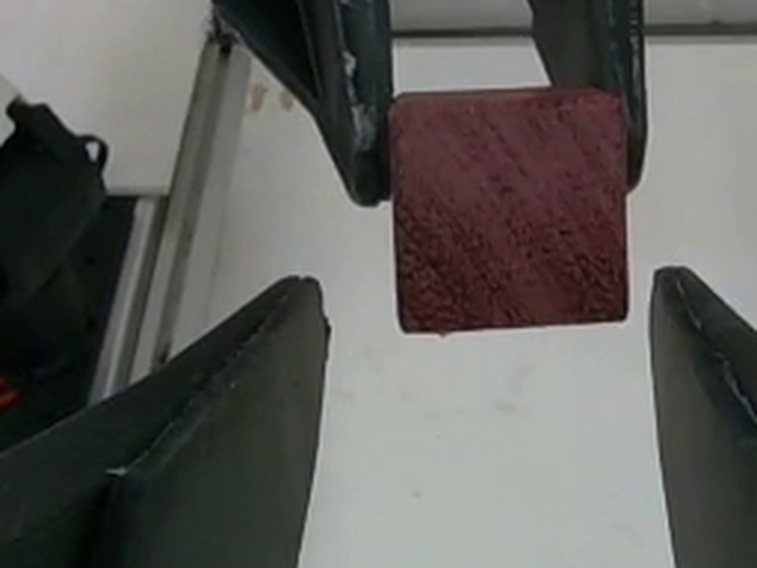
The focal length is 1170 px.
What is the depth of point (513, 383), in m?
0.603
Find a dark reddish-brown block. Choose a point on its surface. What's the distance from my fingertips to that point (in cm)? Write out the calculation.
Where the fingertips would meet: at (488, 299), depth ≈ 14.9 cm
Dark reddish-brown block: at (507, 176), depth ≈ 15.0 cm
Ahead = object depth − fingertip depth = 15.0 − 14.9 = 0.1 cm
Right of the fingertips ≈ 0.2 cm
Down from the fingertips ≈ -1.6 cm
Distance = √(ahead² + right² + down²) = √(0.1² + 0.2² + (-1.6)²) = 1.6 cm
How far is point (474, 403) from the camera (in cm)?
59.4
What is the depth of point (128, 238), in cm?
66.3
